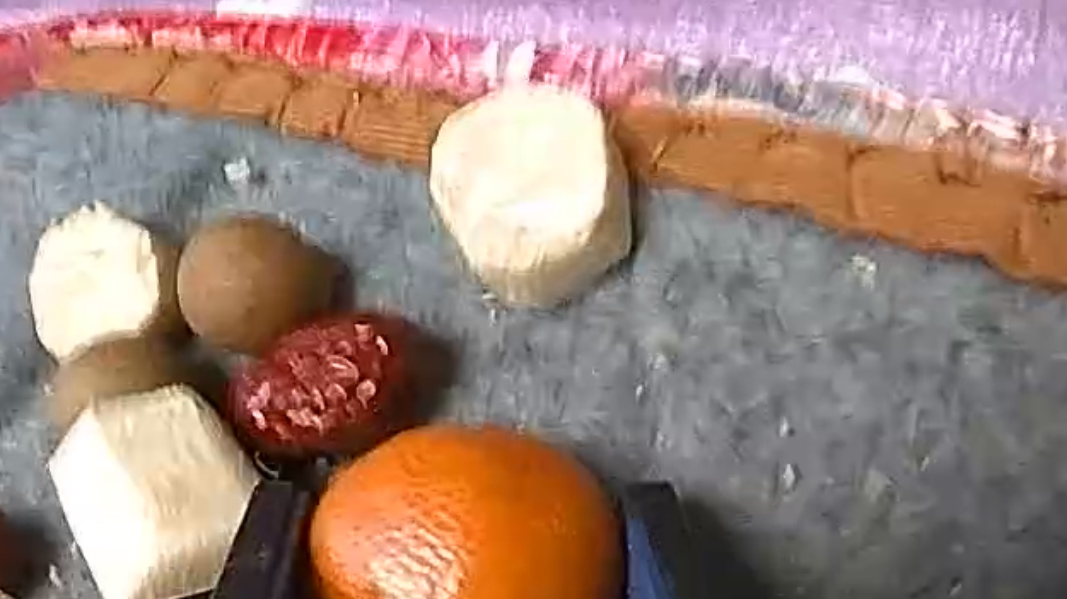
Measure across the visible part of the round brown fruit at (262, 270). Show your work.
Physical size ≈ 2.2 cm
Endpoints: (182, 318), (312, 241)
Apparent size = √((312 − 182)² + (318 − 241)²) = 151 px
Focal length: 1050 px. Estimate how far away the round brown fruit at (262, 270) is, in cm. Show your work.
Depth = focal length × physical size ÷ apparent size = 1050 × 2.2 ÷ 151 = 15.3 cm
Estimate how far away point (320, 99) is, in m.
0.18
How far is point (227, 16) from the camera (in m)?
0.20
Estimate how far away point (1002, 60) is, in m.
0.14
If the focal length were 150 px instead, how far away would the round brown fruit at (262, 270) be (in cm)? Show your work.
Depth = focal length × physical size ÷ apparent size = 150 × 2.2 ÷ 151 = 2.2 cm
